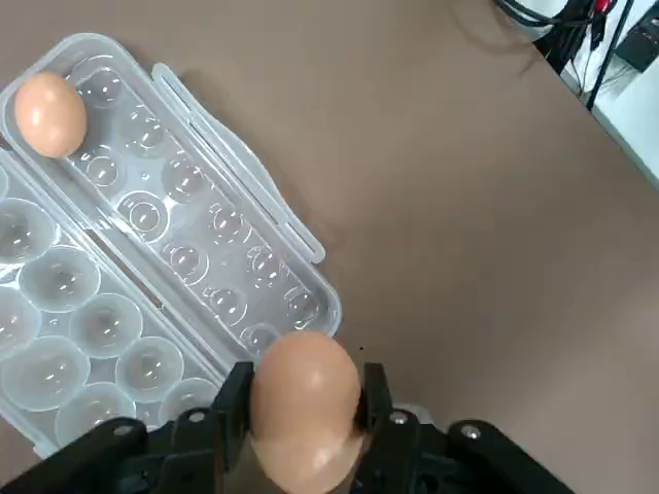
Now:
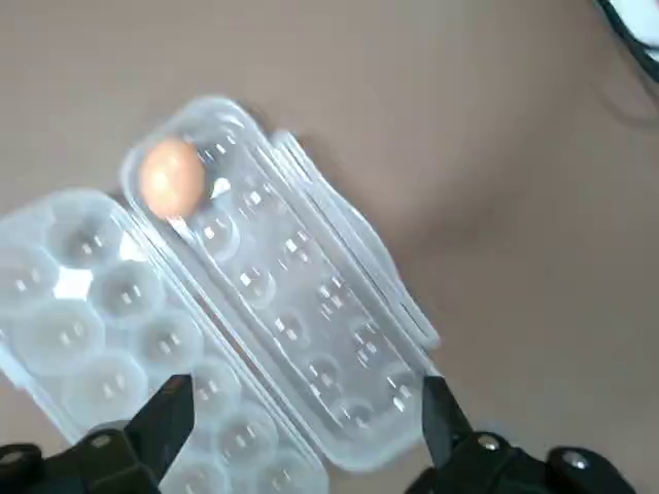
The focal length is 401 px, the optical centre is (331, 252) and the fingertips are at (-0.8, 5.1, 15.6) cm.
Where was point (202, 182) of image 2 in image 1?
[85, 119]
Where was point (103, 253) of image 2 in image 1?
out of view
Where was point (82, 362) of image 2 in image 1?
out of view
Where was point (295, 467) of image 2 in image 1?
[205, 393]
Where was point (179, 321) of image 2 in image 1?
[77, 262]
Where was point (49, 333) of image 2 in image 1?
out of view
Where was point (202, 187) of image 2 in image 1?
[85, 124]
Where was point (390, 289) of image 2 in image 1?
[276, 210]
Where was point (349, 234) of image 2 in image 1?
[231, 159]
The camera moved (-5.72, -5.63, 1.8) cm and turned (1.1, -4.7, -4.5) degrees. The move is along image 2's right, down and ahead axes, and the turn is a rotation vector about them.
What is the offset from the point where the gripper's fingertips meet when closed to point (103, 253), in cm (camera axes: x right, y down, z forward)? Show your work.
In image 1: out of view, so can't triangulate
Depth ≈ 29.7 cm
Right of the camera = (x − centre x) × depth / focal length = (103 − 331) × 29.7 / 401 = -16.9 cm
Down from the camera = (y − centre y) × depth / focal length = (253 − 252) × 29.7 / 401 = 0.1 cm
From the fingertips = (right, down, depth) − fingertips = (-16.9, 0.1, 29.7) − (-0.8, 5.1, 15.6) = (-16.1, -5.0, 14.1) cm
Would closing now pinch that exact spot? no
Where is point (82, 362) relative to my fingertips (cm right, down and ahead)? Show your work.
In image 1: out of view, so can't triangulate
Depth ≈ 27.8 cm
Right of the camera ≈ -17.4 cm
Down from the camera ≈ 7.7 cm
From the fingertips = (right, down, depth) − fingertips = (-17.4, 7.7, 27.8) − (-0.8, 5.1, 15.6) = (-16.6, 2.6, 12.2) cm
Would closing now pinch that exact spot? no
